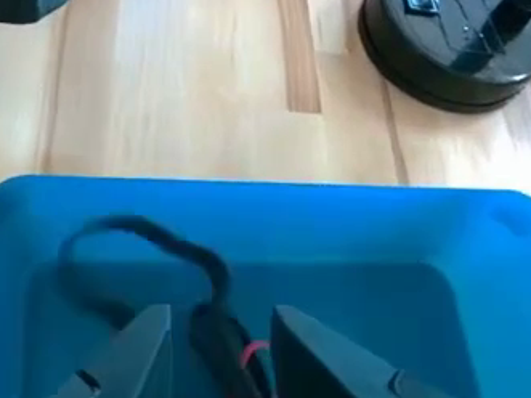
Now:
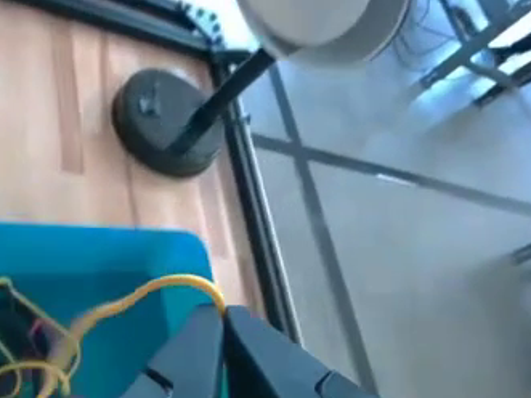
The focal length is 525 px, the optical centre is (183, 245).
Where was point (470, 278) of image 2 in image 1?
out of view
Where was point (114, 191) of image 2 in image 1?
[369, 136]
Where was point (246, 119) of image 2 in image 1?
out of view
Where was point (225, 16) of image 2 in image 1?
out of view
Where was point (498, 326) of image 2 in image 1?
out of view
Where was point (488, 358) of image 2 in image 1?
out of view
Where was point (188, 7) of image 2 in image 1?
out of view
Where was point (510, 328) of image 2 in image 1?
out of view
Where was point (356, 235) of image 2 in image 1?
out of view
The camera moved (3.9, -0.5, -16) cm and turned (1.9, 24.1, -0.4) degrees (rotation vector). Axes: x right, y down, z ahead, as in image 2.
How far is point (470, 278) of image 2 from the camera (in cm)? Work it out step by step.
In image 1: out of view, so can't triangulate
Estimated depth ≈ 242.8 cm
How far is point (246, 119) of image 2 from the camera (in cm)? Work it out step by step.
In image 1: out of view, so can't triangulate
Estimated depth ≈ 63.8 cm
